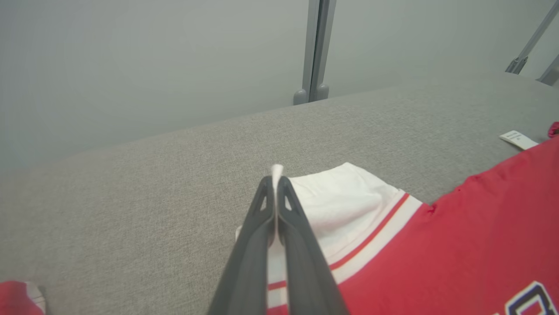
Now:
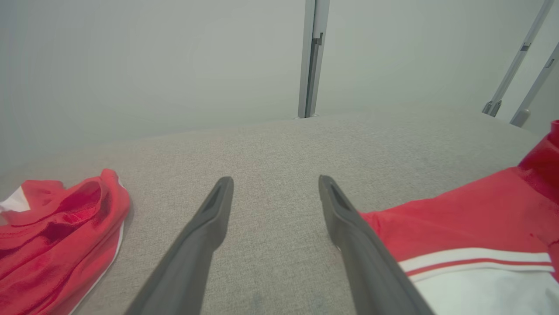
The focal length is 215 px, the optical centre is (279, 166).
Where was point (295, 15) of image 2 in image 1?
out of view
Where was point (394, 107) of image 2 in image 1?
[439, 78]
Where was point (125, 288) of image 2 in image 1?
out of view
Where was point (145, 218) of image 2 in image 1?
out of view
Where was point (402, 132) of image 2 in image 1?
[475, 125]
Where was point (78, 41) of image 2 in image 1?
out of view
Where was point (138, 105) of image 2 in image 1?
[84, 92]
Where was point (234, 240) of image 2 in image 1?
out of view
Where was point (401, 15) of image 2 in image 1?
out of view
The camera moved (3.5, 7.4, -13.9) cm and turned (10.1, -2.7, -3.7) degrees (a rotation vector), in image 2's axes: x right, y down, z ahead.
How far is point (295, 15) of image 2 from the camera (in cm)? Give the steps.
Match in image 1: out of view, so can't triangulate
Depth ≈ 58.1 cm
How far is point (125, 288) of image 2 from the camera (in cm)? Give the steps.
Match in image 1: out of view, so can't triangulate
Depth ≈ 16.9 cm
